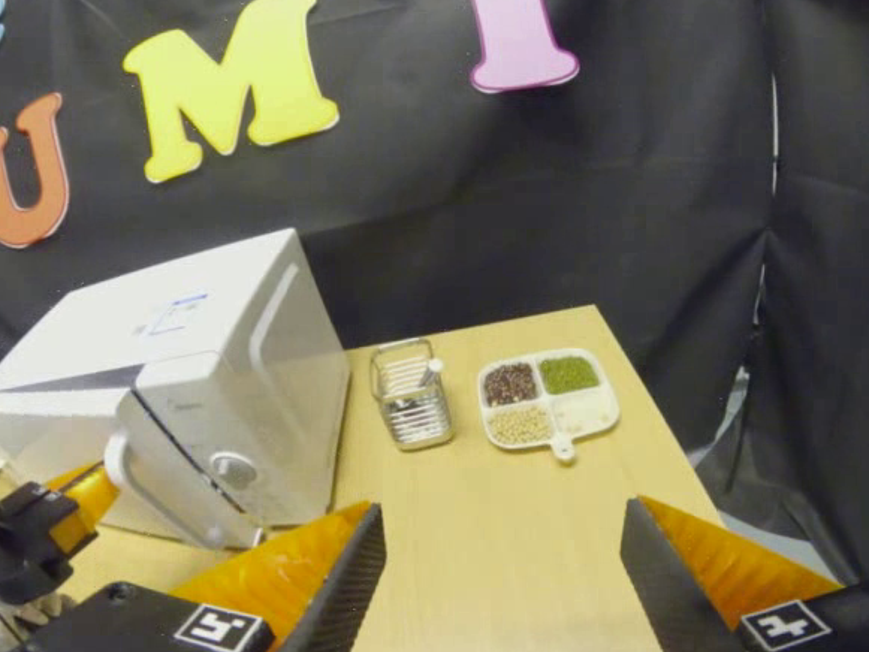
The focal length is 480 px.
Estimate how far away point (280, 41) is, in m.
0.577
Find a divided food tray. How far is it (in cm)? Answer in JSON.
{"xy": [548, 404], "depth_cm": 56.7}
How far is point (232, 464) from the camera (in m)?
0.369
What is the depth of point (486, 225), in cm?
77.0
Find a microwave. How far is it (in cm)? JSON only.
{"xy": [175, 374], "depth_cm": 31.9}
